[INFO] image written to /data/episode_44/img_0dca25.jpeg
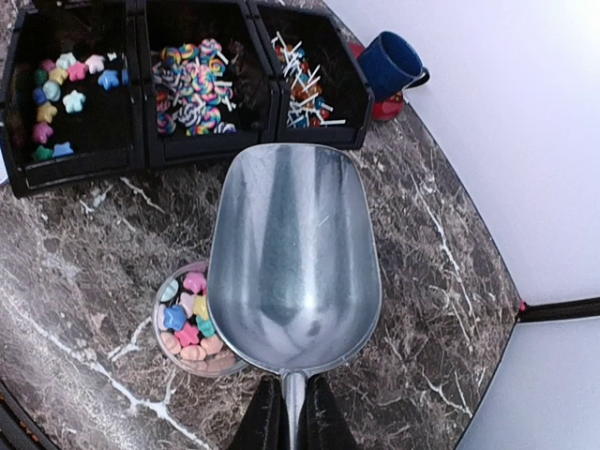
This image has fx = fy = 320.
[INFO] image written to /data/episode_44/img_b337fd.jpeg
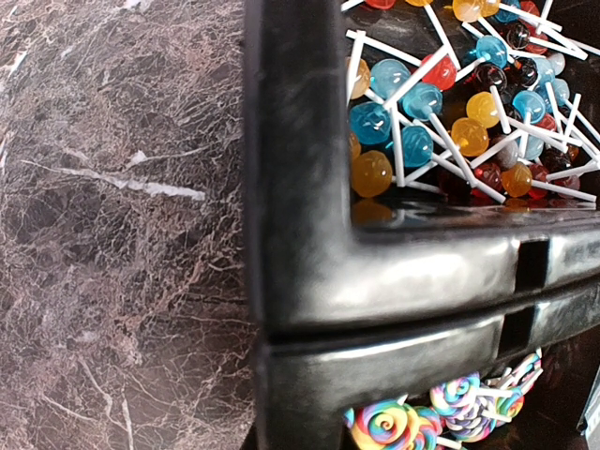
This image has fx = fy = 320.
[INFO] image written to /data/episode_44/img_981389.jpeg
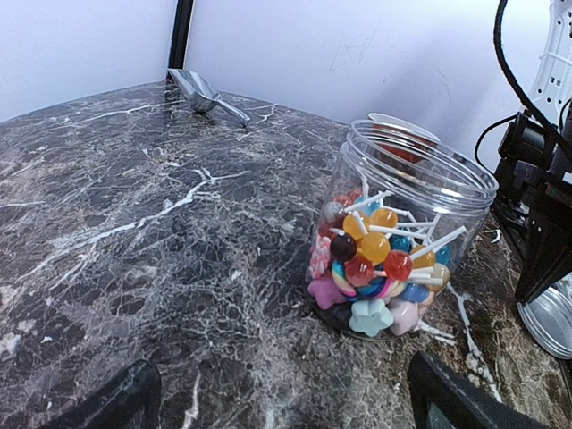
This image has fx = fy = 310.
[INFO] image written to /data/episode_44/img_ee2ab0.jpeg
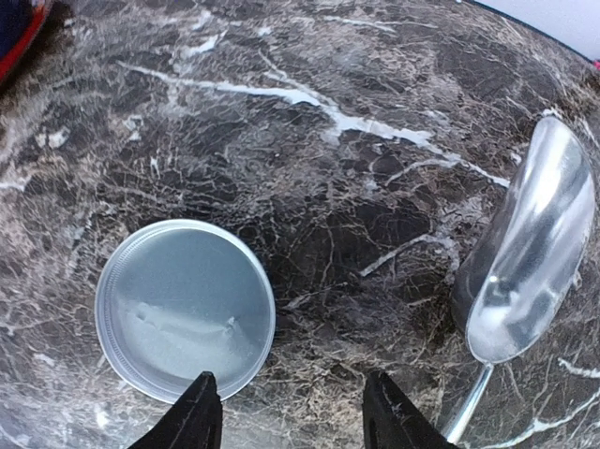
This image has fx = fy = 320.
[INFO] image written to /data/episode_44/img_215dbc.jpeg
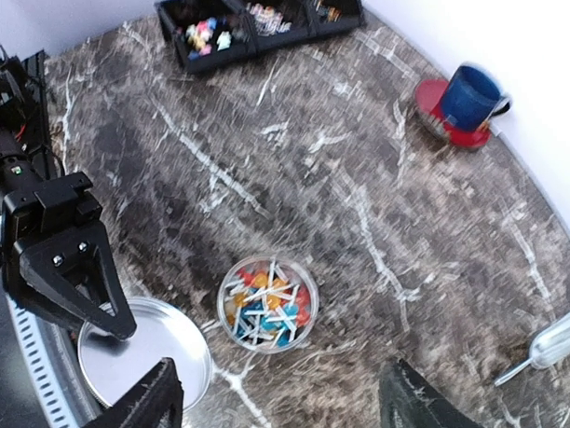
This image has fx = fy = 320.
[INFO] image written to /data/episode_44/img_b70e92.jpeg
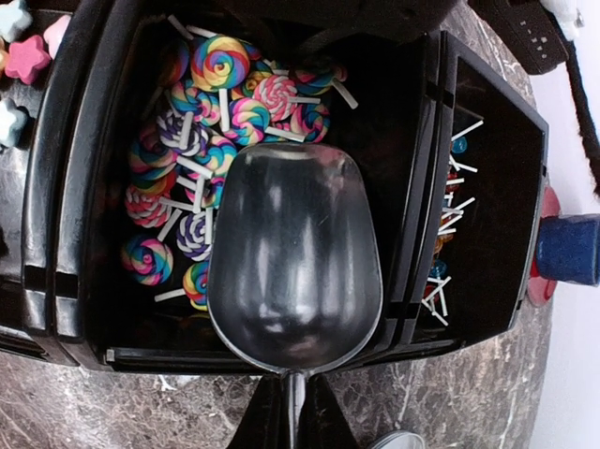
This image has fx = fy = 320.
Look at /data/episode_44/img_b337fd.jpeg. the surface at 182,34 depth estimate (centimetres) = 15.6
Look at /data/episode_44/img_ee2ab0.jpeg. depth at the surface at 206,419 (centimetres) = 7.7
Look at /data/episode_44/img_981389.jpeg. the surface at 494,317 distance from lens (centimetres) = 18.6
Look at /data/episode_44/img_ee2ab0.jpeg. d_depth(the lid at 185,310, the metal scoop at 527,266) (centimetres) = 3.3
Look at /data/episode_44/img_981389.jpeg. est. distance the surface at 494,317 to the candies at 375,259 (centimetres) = 14.2
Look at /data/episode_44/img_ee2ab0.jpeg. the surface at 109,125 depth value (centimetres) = 15.9
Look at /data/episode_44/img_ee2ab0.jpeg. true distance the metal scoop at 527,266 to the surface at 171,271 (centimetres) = 16.2
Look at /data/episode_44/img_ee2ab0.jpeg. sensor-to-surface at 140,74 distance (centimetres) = 16.6
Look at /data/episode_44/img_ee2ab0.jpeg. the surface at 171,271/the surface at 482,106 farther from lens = surface at 482,106
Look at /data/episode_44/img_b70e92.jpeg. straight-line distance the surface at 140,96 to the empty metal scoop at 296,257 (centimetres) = 8.5
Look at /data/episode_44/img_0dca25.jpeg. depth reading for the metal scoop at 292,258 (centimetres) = 12.0
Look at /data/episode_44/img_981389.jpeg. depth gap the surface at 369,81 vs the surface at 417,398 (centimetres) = 52.0
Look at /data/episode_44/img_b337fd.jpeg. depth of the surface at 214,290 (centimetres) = 15.5
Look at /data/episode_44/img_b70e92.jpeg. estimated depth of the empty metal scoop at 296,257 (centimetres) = 9.5
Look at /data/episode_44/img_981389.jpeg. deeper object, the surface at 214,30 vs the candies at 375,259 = surface at 214,30
